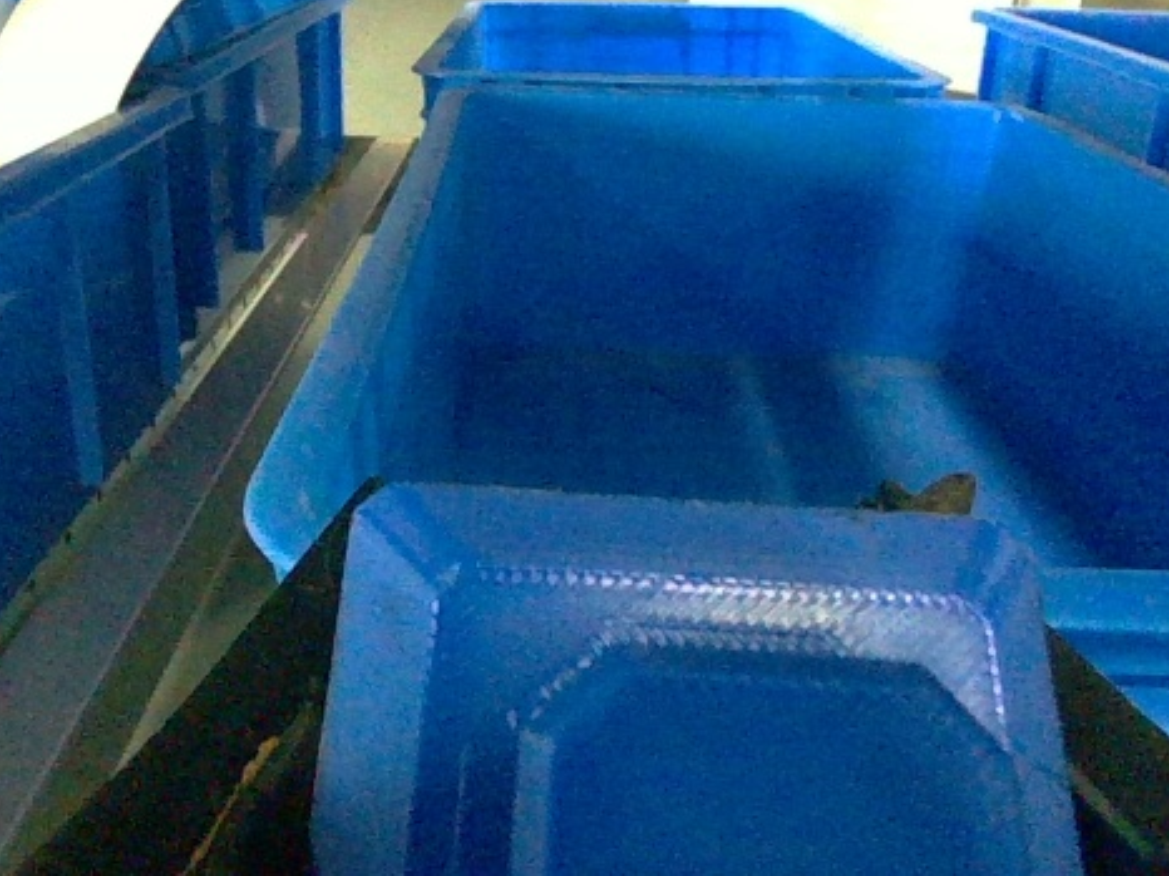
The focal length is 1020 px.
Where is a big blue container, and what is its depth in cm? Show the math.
Pixel: (560, 663)
Edge pixels: (332, 681), (1049, 681)
Span in pixels = 1049 - 332 = 717 px
Actual span ~ 4.5 cm
Distance from the camera = focal length * actual span / span in pixels = 1020 * 4.5 / 717 = 6.4 cm
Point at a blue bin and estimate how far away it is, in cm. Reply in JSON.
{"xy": [771, 48], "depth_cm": 98.9}
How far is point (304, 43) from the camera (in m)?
0.856
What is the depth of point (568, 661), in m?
0.059
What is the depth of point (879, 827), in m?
0.056
